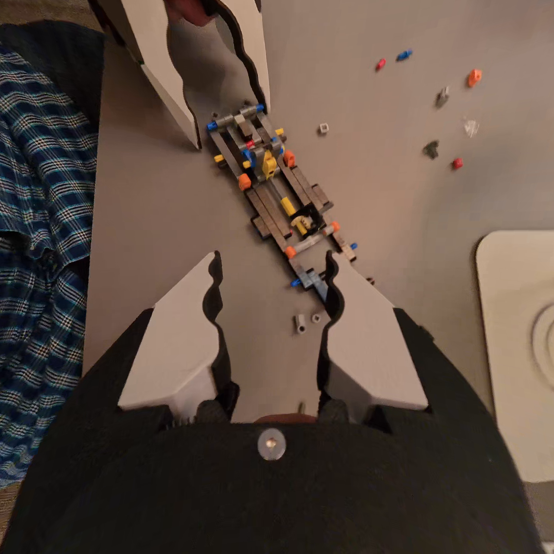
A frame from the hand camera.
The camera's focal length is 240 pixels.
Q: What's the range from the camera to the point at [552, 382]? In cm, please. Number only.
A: 22.4
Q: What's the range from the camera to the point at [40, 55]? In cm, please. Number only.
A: 22.1
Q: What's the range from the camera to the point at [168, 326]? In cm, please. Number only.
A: 8.1
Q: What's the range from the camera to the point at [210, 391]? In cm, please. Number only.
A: 7.1
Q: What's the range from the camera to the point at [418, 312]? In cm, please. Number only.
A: 22.8
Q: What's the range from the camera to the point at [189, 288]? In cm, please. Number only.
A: 9.9
